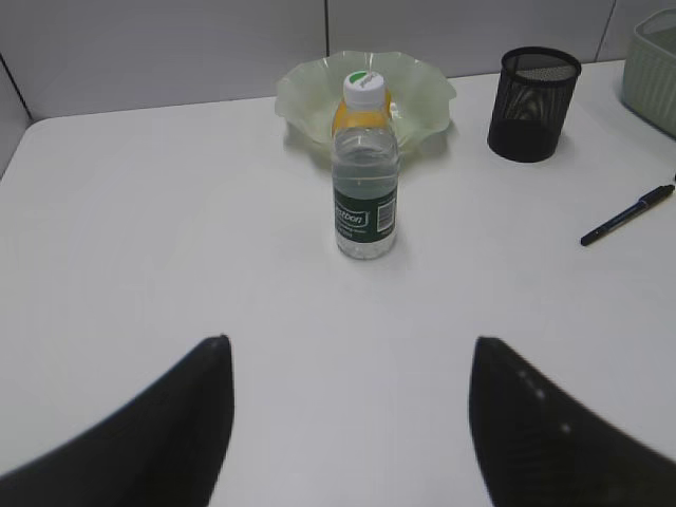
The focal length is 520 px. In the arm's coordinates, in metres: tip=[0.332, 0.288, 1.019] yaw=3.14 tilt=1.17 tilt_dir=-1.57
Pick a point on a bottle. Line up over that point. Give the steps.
Bottle: pixel (367, 180)
Going straight down, the gripper lands: below the picture
Offset right in the picture ≈ 0.020 m
Offset up in the picture ≈ 0.276 m
Picture right, in the arm's axes = (cos(yaw), sin(yaw)) = (cos(3.14), sin(3.14)) = (-1.000, 0.002)
Picture up, in the arm's axes = (-sin(yaw), cos(yaw)) = (-0.002, -1.000)
Move = offset right * picture right + offset up * picture up = 0.020 * (-1.000, 0.002) + 0.276 * (-0.002, -1.000) = (-0.021, -0.276) m
New position = tip + move = (0.332, 0.288) + (-0.021, -0.276) = (0.311, 0.012) m
Length of the move = sqrt((-0.021)^2 + (-0.276)^2) = 0.277 m
Lined up before moving (within 0.02 m)? 0.277 >= 0.02, so no
